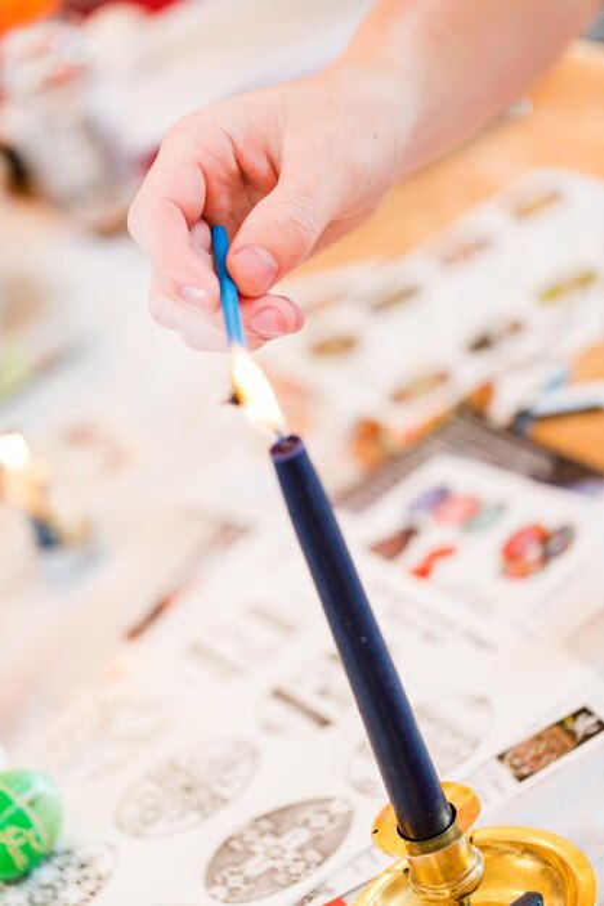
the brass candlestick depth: 762 mm
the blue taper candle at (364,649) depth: 711 mm
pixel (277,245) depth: 860 mm
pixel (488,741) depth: 910 mm
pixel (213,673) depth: 1042 mm
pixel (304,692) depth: 995 mm
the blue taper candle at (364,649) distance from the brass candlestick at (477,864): 115 mm
